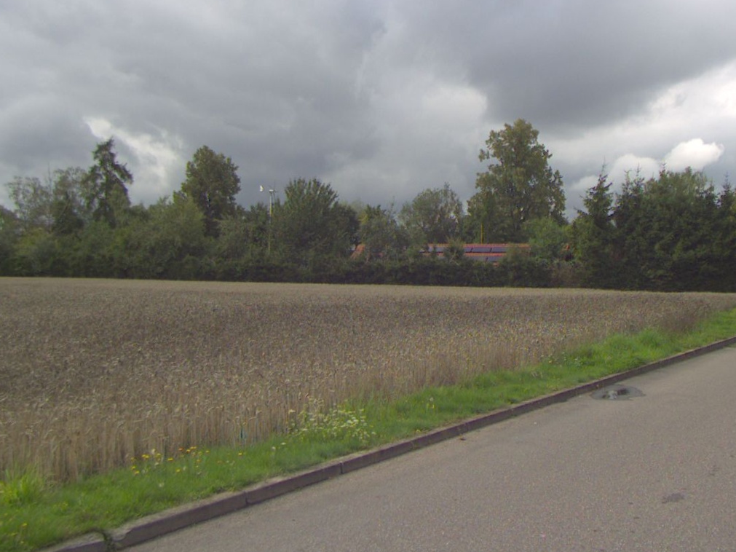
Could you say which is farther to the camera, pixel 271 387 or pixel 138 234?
pixel 138 234

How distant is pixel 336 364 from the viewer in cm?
863

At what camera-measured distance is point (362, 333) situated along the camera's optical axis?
1232 cm

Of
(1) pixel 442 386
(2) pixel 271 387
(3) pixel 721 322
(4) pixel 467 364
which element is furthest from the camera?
(3) pixel 721 322

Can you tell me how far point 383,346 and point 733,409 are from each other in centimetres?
453

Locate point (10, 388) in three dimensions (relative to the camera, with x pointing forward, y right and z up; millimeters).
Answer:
(7264, -3584, -1084)

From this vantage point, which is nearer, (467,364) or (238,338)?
(467,364)

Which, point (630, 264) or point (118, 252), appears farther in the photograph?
point (118, 252)

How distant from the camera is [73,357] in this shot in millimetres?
8797

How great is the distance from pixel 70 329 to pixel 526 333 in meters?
7.64

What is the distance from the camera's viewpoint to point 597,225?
172ft

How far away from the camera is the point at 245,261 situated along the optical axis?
66.8m

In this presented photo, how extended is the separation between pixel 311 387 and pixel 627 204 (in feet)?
160

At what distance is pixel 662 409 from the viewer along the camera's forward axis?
8.26 m

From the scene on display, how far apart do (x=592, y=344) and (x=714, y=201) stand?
1700 inches

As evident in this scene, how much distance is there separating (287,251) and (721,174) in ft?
125

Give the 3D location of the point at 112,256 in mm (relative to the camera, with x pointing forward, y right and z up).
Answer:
(74529, -26439, 1907)

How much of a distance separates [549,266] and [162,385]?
164ft

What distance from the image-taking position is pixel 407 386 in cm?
842

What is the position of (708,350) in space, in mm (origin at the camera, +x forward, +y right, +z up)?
(14875, 7111, -1490)

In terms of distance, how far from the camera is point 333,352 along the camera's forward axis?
402 inches

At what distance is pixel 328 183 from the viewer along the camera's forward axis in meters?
68.2

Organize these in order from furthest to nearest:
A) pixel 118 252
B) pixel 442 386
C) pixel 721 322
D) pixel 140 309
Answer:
pixel 118 252
pixel 721 322
pixel 140 309
pixel 442 386
